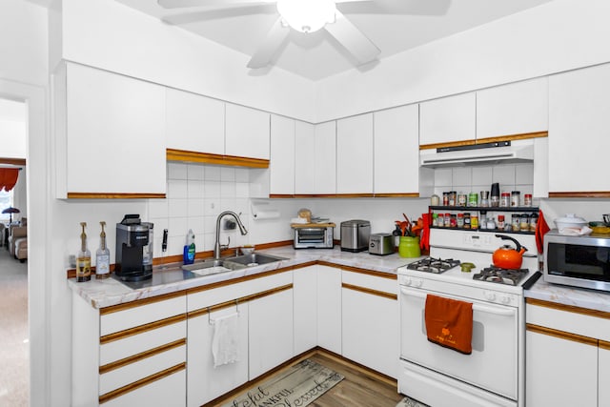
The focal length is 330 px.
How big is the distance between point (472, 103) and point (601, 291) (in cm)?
136

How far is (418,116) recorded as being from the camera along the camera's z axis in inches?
100

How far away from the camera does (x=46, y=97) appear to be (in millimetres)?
2006

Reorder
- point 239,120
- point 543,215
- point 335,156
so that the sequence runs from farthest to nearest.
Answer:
1. point 335,156
2. point 239,120
3. point 543,215

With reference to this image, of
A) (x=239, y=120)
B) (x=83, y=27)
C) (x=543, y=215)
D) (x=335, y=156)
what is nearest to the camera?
(x=83, y=27)

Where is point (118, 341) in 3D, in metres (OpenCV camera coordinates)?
(-0.97, 0.72, 1.69)

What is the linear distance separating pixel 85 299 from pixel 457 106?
2.66 meters

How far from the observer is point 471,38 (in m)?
2.27

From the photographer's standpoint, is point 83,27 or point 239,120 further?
point 239,120

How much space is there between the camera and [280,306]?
2.52 metres

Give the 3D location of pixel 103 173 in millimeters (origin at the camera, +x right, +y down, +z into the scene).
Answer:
(-1191, -175, 1921)

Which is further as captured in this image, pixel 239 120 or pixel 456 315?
pixel 239 120

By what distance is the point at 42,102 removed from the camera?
6.53ft

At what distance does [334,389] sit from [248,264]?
1.16m

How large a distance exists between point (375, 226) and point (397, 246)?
1.10 feet

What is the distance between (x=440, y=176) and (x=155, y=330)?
2362 mm

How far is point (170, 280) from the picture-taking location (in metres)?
2.01

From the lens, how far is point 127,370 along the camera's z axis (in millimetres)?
1725

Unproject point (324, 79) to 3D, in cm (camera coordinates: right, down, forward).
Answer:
(19, -122, 321)

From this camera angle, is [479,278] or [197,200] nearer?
[479,278]

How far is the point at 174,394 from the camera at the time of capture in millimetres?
1914

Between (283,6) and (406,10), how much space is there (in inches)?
27.2

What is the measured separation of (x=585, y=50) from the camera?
73.5 inches
